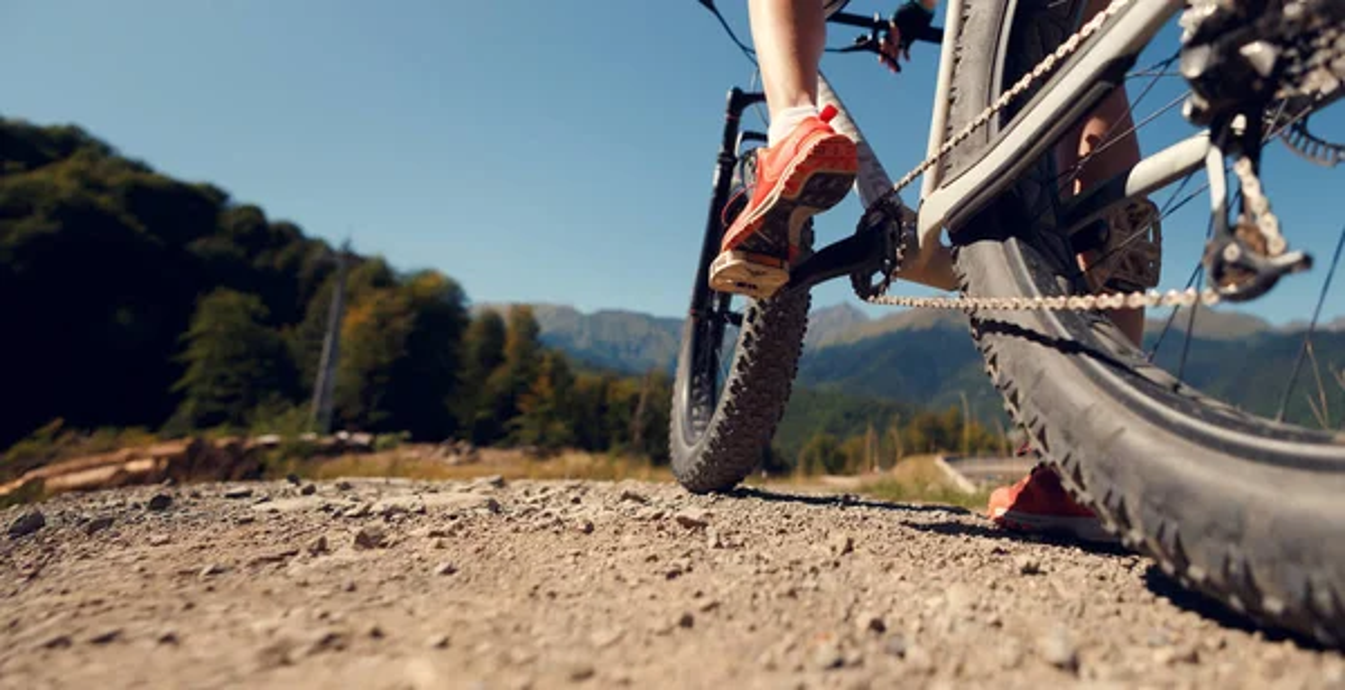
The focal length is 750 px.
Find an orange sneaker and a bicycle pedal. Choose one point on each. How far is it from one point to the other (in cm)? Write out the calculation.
Orange sneaker: at (785, 207), depth ≈ 91.1 cm
Bicycle pedal: at (749, 274), depth ≈ 98.0 cm
Gap in the image plane ≈ 8.3 cm
Depth gap = 98.0 − 91.1 = 6.9 cm
Total distance = √(gap in the image plane² + depth gap²) = √(8.3² + 6.9²) = 10.8 cm
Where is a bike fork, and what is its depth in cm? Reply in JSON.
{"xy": [722, 182], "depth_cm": 152.2}
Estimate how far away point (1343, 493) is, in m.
0.532
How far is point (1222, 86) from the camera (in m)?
0.639
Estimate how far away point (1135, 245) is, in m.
0.888
